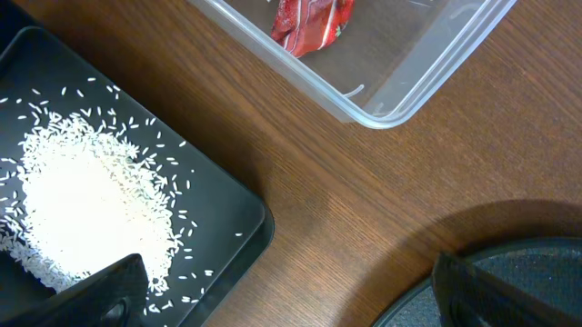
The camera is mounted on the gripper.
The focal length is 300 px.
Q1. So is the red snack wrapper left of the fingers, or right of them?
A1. right

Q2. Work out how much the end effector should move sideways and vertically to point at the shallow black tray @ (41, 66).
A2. left: 20.1 cm and up: 3.9 cm

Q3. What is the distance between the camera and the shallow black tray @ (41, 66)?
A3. 23.5 cm

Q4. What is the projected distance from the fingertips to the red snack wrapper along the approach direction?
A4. 17.0 cm

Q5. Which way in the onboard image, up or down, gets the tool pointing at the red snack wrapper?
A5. up

